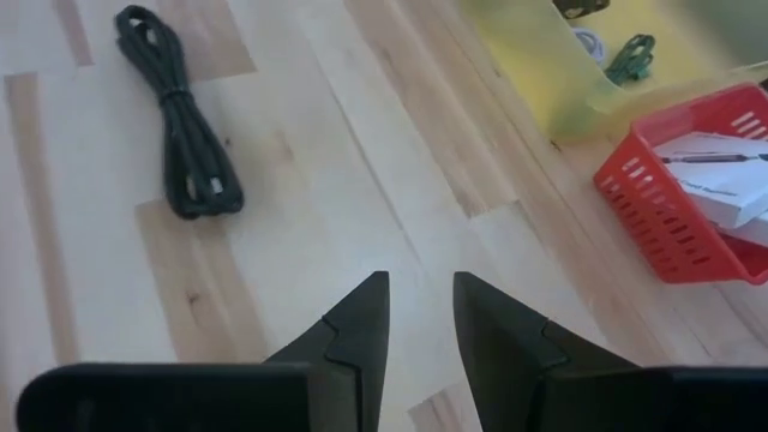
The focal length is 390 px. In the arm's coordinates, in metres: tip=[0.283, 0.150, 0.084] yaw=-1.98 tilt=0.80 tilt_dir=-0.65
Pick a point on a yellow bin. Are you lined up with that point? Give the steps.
Yellow bin: pixel (541, 60)
Going straight down, the gripper lands at: (356, 332)
Error right in the image ≈ 0.124 m
Error up in the image ≈ 0.190 m
Image right, in the arm's axes = (cos(yaw), sin(yaw)) = (cos(-1.98), sin(-1.98)) = (-0.398, -0.917)
Image up, in the arm's axes = (-sin(yaw), cos(yaw)) = (0.917, -0.398)
Move = error right × image right + error up × image up = 0.124 × (-0.398, -0.917) + 0.190 × (0.917, -0.398) = (0.125, -0.189) m
Goal = tip + move = (0.283, 0.150) + (0.125, -0.189) = (0.408, -0.039) m
Length of the move = √(0.125² + (-0.189)²) = 0.227 m
Lined up (within 0.02 m)? 0.227 ≥ 0.02, so no
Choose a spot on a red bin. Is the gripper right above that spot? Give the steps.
Red bin: pixel (672, 205)
Going straight down, the gripper lands at: (356, 332)
Error right in the image ≈ 0.185 m
Error up in the image ≈ 0.075 m
Image right, in the arm's axes = (cos(yaw), sin(yaw)) = (cos(-1.98), sin(-1.98)) = (-0.398, -0.917)
Image up, in the arm's axes = (-sin(yaw), cos(yaw)) = (0.917, -0.398)
Move = error right × image right + error up × image up = 0.185 × (-0.398, -0.917) + 0.075 × (0.917, -0.398) = (-0.005, -0.199) m
Goal = tip + move = (0.283, 0.150) + (-0.005, -0.199) = (0.278, -0.049) m
Length of the move = √((-0.005)² + (-0.199)²) = 0.199 m
Lined up (within 0.02 m)? 0.199 ≥ 0.02, so no
